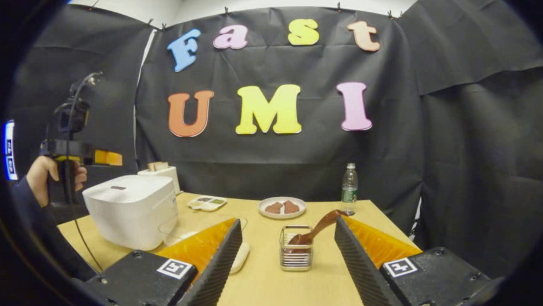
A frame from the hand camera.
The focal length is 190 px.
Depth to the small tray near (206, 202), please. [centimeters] Estimated at 80.6 cm.
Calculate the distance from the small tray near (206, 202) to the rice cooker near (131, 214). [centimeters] Looks like 48.1 cm.
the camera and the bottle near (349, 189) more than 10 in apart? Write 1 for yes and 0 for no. 1
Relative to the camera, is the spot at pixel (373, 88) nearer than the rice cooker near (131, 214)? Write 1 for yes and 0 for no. 0
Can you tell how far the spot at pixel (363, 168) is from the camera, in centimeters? Around 89.8 cm.
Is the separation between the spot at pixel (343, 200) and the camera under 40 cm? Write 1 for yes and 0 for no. 0
